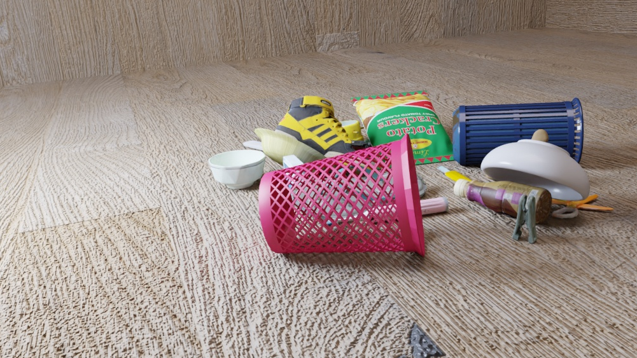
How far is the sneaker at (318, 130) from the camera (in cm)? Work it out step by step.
Edge pixels: (291, 103), (370, 146)
Physical size across the line of sight ≈ 19.1 cm
Apparent size = √((370 - 291)² + (146 - 103)²) = 90 px
Focal length ≈ 580 px
Depth = focal length · physical size / apparent size = 580 · 19.1 / 90 = 123.1 cm
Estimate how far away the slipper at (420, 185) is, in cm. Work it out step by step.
Edge pixels: (290, 156), (441, 206)
Physical size across the line of sight ≈ 28.5 cm
Apparent size = √((441 - 290)² + (206 - 156)²) = 159 px
Depth = focal length · physical size / apparent size = 580 · 28.5 / 159 = 104.0 cm
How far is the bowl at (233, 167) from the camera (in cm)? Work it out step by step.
Edge pixels: (208, 164), (264, 164)
Physical size across the line of sight ≈ 11.7 cm
Apparent size = 264 - 208 = 56 px
Depth = focal length · physical size / apparent size = 580 · 11.7 / 56 = 121.2 cm
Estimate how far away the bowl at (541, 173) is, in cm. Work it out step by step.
Edge pixels: (483, 159), (589, 190)
Physical size across the line of sight ≈ 18.5 cm
Apparent size = √((589 - 483)² + (190 - 159)²) = 110 px
Depth = focal length · physical size / apparent size = 580 · 18.5 / 110 = 97.5 cm
